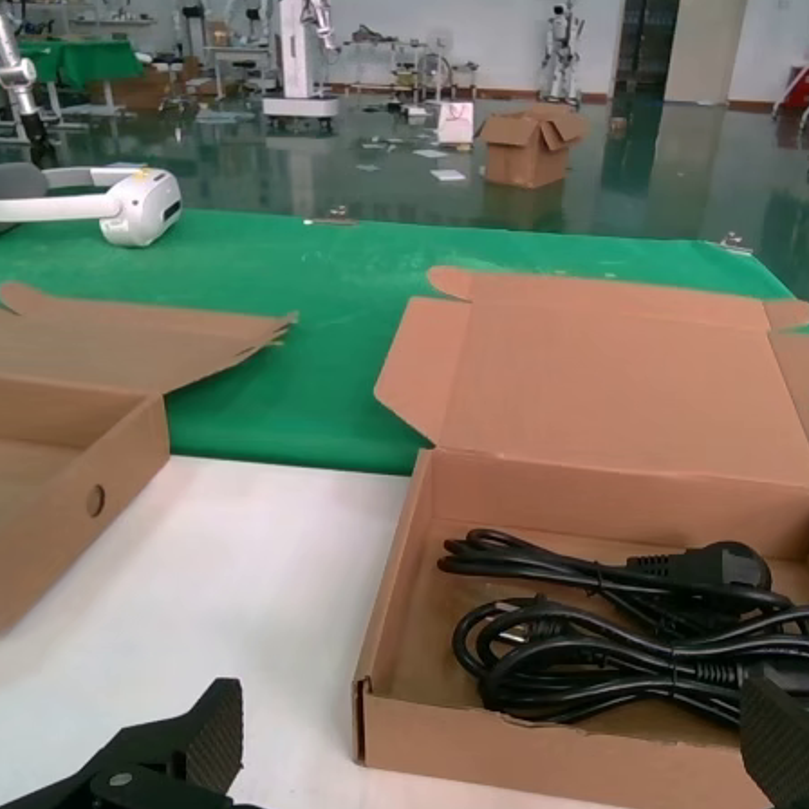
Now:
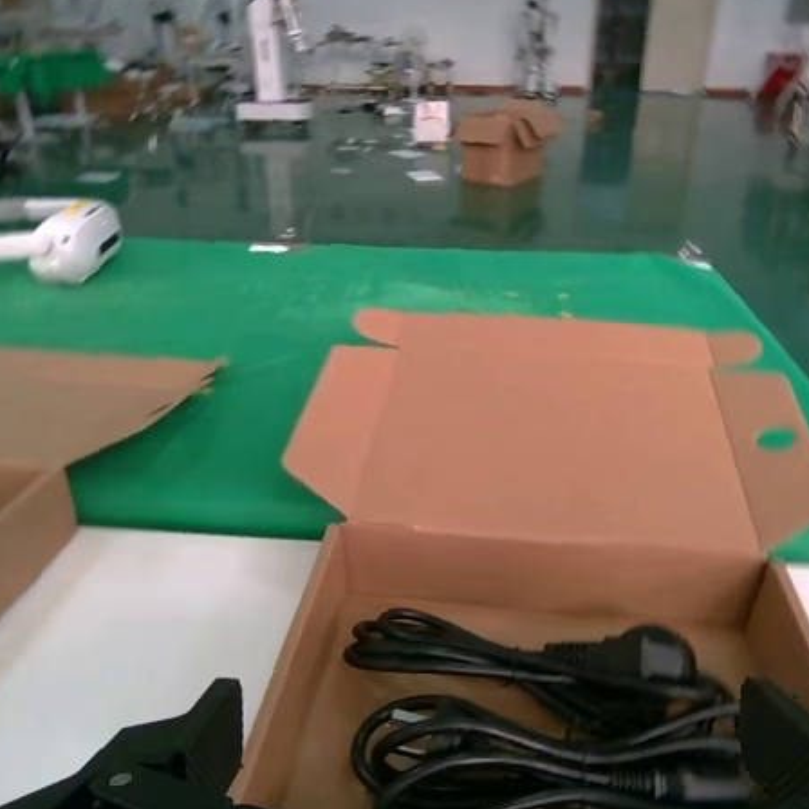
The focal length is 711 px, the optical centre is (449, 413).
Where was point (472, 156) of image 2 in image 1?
[496, 157]
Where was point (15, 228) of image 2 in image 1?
[83, 192]
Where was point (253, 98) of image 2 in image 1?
[280, 94]
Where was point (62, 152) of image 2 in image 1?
[89, 142]
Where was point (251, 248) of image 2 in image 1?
[305, 221]
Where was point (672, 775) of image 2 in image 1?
[754, 668]
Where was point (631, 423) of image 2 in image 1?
[696, 375]
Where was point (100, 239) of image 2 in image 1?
[164, 205]
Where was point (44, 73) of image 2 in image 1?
[76, 61]
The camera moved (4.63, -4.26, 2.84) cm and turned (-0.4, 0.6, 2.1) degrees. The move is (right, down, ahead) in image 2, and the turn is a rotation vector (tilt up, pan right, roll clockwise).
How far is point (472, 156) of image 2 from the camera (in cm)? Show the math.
Same point in image 1: (496, 157)
Lens distortion: small
Without the rotation = (496, 157) rotated by (0.4, -0.6, -2.1) degrees = (479, 150)
Shift in x = 479 - 472 = 7 px, too small to triangulate
Depth: about 385.5 cm
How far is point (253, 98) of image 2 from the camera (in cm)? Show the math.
Same point in image 1: (280, 94)
Lens distortion: small
Without the rotation = (280, 94) rotated by (0.4, -0.6, -2.1) degrees = (260, 94)
Shift in x = 260 - 253 = 7 px, too small to triangulate
Depth: about 556.3 cm
